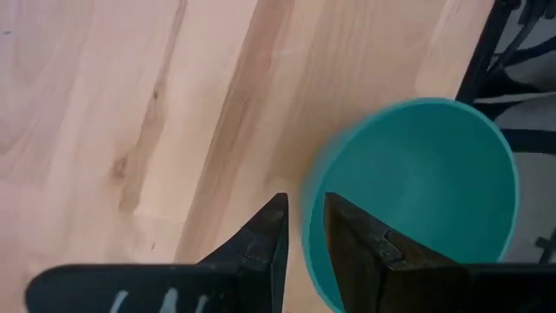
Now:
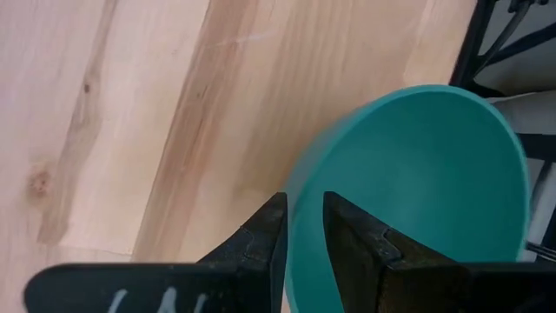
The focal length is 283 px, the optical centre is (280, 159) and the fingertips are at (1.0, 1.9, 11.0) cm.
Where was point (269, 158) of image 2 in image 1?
[294, 152]
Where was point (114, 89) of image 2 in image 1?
[175, 95]
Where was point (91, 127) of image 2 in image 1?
[158, 124]
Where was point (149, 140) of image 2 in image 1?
[200, 135]
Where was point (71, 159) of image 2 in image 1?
[143, 148]
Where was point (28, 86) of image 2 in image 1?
[115, 93]
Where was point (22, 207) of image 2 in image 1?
[108, 185]
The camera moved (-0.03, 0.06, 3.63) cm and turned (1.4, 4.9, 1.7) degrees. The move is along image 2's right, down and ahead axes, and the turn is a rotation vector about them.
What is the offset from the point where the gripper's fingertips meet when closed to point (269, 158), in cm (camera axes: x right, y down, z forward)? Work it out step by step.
Same point in image 1: (294, 152)
Lens distortion: small
Without the rotation = (294, 152) rotated by (-1.4, -4.9, -1.7) degrees = (270, 159)
Disparity in x = 270 - 269 = 1 px, too small to triangulate
Estimated depth ≈ 18.0 cm
Right of the camera = (x - centre x) * depth / focal length = (269 - 280) * 18.0 / 283 = -0.7 cm
Down from the camera = (y - centre y) * depth / focal length = (158 - 159) * 18.0 / 283 = -0.1 cm
From the fingertips = (right, down, depth) - fingertips = (-0.7, -0.1, 18.0) - (1.0, 1.9, 11.0) = (-1.7, -2.0, 7.0) cm
Between the fingers? no
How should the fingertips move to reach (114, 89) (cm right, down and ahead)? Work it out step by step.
Same point in image 1: (175, 95)
Lens distortion: small
Without the rotation = (175, 95) rotated by (-1.4, -4.9, -1.7) degrees = (145, 104)
Disparity in x = 145 - 114 = 31 px
Pixels from centre = 145 - 280 = -135 px
Depth = (focal length * move right - pixels from centre * move ahead) / disparity = (283 * (-0.03) - (-135) * 3.63) / 31 = (-8.49 - (-490.05)) / 31 = 481.56 / 31 = 15.5 cm
Right of the camera = (x - centre x) * depth / focal length = (114 - 280) * 15.5 / 283 = -9.1 cm
Down from the camera = (y - centre y) * depth / focal length = (89 - 159) * 15.5 / 283 = -3.8 cm
From the fingertips = (right, down, depth) - fingertips = (-9.1, -3.8, 15.5) - (1.0, 1.9, 11.0) = (-10.1, -5.7, 4.5) cm
Between the fingers? no
